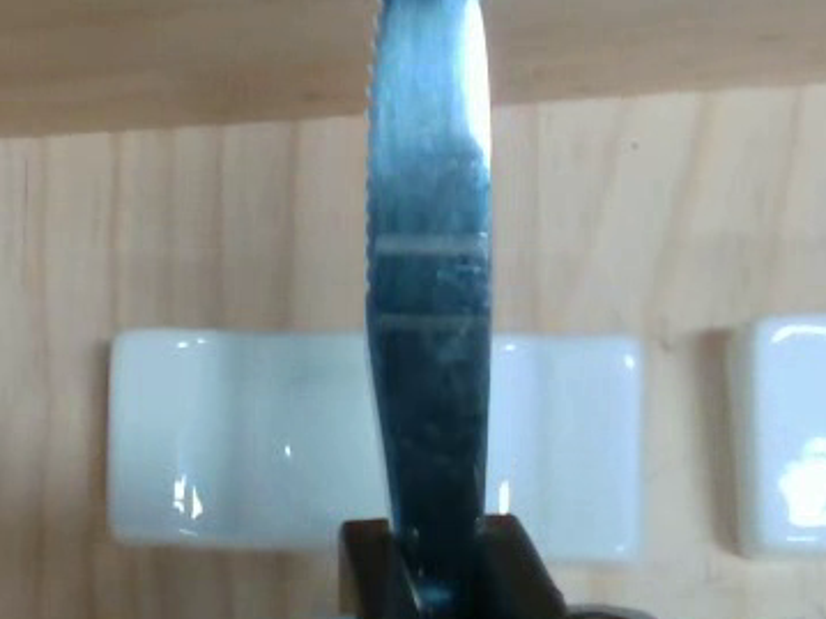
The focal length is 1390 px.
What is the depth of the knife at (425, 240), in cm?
17.1
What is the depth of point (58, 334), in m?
0.300
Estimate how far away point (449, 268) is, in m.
0.170
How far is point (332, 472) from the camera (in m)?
0.265
